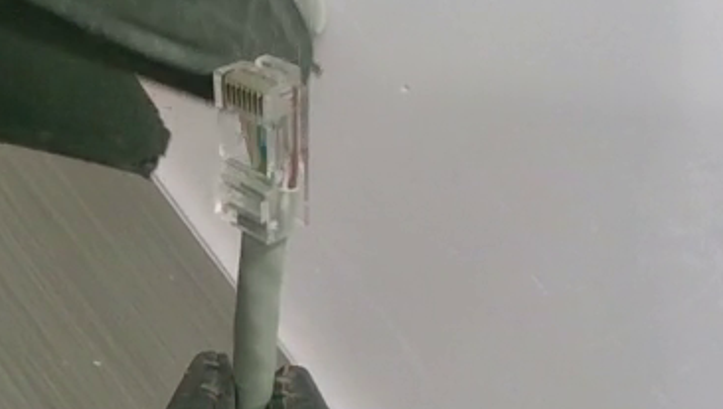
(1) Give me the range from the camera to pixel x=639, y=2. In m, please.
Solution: 0.67
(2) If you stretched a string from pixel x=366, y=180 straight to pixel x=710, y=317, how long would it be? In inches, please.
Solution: 12
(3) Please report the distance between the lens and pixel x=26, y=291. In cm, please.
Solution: 59
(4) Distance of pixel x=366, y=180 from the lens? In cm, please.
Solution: 76
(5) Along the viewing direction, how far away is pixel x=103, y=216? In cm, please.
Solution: 71
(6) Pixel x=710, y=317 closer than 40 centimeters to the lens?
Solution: no
